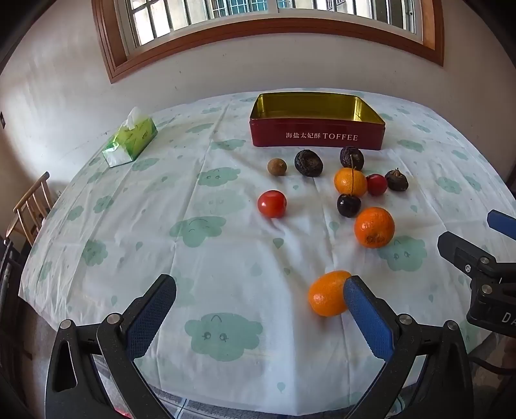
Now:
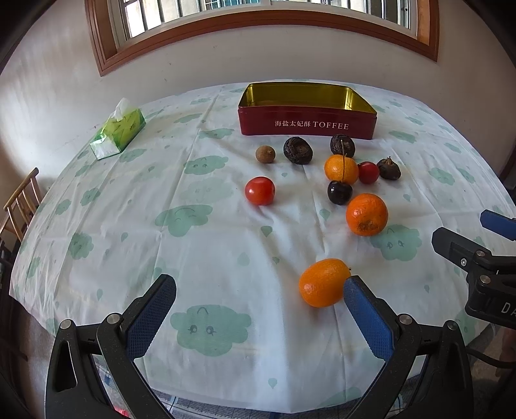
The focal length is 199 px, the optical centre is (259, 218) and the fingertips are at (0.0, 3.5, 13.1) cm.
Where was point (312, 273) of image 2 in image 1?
[321, 284]
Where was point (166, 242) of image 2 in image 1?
[181, 252]
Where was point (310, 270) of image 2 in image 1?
[319, 282]
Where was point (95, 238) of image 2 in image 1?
[110, 246]
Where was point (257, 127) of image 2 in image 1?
[268, 139]
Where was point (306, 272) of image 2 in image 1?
[316, 283]
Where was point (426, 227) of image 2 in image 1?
[431, 237]
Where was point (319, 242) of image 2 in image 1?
[328, 253]
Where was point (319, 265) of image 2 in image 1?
[328, 276]
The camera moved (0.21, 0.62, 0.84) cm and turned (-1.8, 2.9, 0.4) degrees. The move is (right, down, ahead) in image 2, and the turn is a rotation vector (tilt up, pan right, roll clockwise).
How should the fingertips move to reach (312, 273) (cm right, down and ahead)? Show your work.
Same point in image 1: (321, 284)
Lens distortion: small
Corrected for the turn = (321, 284) rotated by (1.8, -2.9, -0.4) degrees = (310, 276)
Shift in y = 276 − 273 = 3 px, too small to triangulate
Depth by eye ≈ 13.6 cm
Right of the camera ≈ 3.8 cm
Down from the camera ≈ 4.0 cm
From the fingertips = (right, down, depth) − fingertips = (3.8, 4.0, 13.6) − (0.0, 3.5, 13.1) = (3.8, 0.5, 0.5) cm
Between the fingers? maybe
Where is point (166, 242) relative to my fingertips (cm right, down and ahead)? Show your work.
Same point in image 1: (181, 252)
Lens distortion: small
Corrected for the turn = (181, 252) rotated by (1.8, -2.9, -0.4) degrees = (170, 247)
Shift in y = 247 − 242 = 5 px, too small to triangulate
Depth by eye ≈ 19.3 cm
Right of the camera ≈ -9.9 cm
Down from the camera ≈ 2.6 cm
From the fingertips = (right, down, depth) − fingertips = (-9.9, 2.6, 19.3) − (0.0, 3.5, 13.1) = (-9.9, -0.9, 6.2) cm
Between the fingers? no
